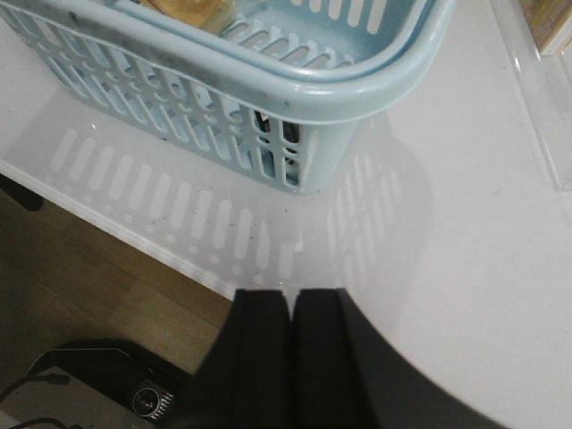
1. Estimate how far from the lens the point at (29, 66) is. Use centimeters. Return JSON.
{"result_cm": 41.7}
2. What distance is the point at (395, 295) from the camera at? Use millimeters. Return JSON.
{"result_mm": 341}
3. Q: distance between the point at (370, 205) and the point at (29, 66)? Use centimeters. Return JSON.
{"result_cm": 34.1}
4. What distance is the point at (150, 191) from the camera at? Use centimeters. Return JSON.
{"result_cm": 37.1}
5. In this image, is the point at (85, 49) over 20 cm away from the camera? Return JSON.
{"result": true}
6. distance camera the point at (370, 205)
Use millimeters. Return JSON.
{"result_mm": 369}
